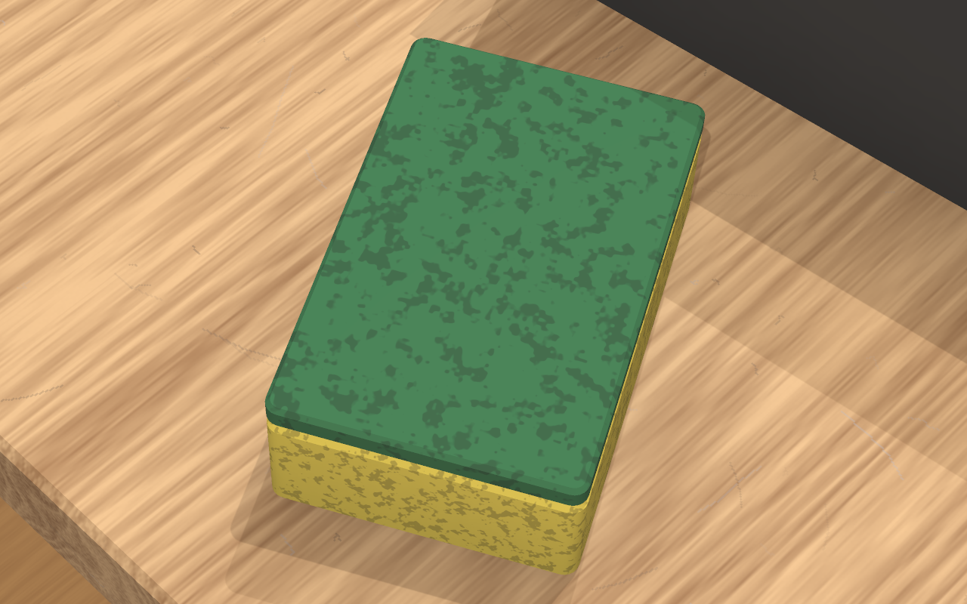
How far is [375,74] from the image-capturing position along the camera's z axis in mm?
542

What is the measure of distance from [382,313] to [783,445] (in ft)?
0.299

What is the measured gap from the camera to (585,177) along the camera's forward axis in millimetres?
483

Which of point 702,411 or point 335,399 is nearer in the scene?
point 335,399

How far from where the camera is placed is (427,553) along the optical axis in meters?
0.472

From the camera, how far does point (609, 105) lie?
0.494 meters

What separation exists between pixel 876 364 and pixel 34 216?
0.614 feet

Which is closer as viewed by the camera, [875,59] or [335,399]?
[335,399]

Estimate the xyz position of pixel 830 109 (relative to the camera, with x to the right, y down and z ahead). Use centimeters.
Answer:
(7.9, -4.4, 53.1)

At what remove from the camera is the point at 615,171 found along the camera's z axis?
0.484 metres

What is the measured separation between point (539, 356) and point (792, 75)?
11.3 cm

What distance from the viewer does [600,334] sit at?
0.461 meters

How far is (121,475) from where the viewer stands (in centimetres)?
48.0

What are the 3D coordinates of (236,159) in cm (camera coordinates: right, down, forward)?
(-5.6, -3.2, 52.7)

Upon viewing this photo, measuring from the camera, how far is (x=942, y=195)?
52.7 cm

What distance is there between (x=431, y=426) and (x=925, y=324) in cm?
12.3

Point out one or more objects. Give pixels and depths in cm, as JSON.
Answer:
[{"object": "sponge", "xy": [485, 305], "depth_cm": 46.4}]
